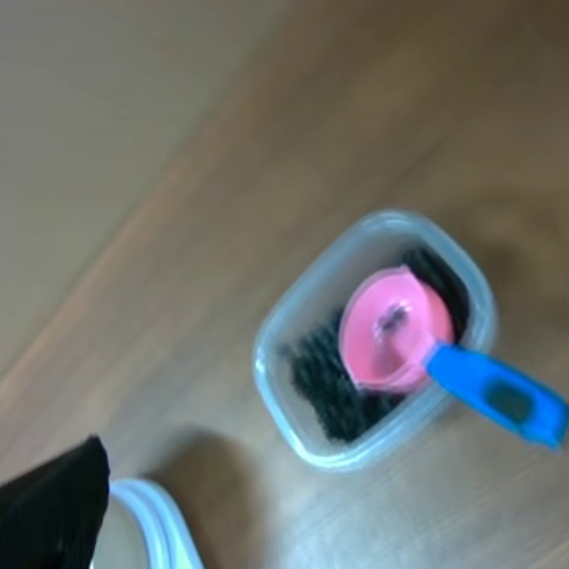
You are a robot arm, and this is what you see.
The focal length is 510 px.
Q: How far apart sideways are the gripper tips and the blue scoop handle, and in what direction? Tell me briefly.
A: Looks like 0.062 m right.
Q: Distance the end effector must still advance to come level with the pink scoop? Tell me briefly.
A: Approximately 0.237 m.
Q: The pink scoop, left or right of the fingertips, and how much? Tell me briefly.
A: Approximately 0.025 m right.
Q: Would moving the gripper 0.1 m in its pointing direction leave it still before the blue scoop handle? Write 1 for yes and 0 for no.
A: 1
